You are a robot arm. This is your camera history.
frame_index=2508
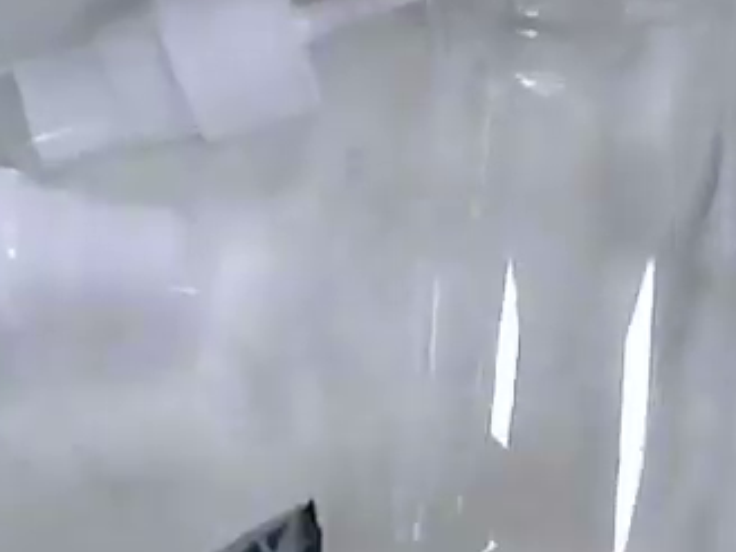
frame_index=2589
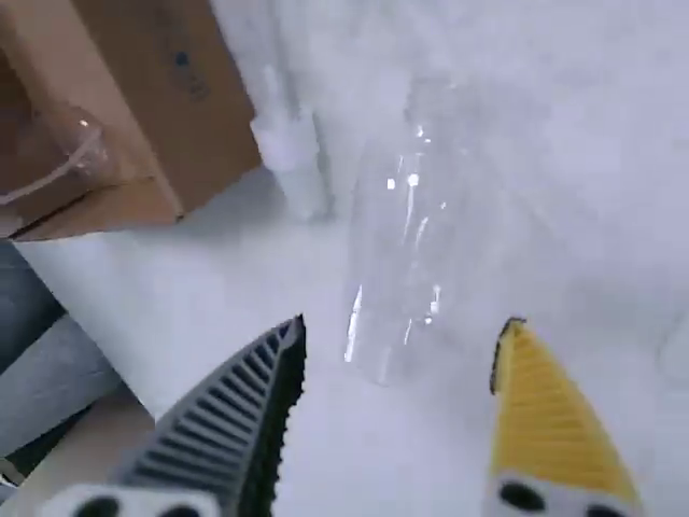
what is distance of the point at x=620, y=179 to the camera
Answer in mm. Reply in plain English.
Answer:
The camera is 153mm from the point at x=620, y=179.
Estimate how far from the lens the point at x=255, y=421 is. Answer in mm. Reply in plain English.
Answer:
The depth is 96mm.
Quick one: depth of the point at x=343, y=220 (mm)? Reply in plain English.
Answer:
The camera is 218mm from the point at x=343, y=220.
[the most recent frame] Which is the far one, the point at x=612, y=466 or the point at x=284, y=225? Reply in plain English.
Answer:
The point at x=284, y=225, by depth.
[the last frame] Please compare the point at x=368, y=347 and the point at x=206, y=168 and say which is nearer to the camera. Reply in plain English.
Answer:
It looks like the point at x=206, y=168 is nearer.
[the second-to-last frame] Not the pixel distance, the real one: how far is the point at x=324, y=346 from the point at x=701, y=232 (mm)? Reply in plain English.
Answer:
I get 70mm.
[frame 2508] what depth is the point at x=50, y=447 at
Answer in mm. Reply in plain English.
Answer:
The point at x=50, y=447 sits about 182mm away.
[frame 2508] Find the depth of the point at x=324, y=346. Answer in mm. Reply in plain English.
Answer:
Around 183mm.
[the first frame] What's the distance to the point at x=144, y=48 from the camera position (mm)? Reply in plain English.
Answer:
About 179mm.
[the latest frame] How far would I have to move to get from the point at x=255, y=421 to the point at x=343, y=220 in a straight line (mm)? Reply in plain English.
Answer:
Best guess: 132mm.
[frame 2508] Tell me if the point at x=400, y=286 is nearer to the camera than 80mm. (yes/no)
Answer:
no
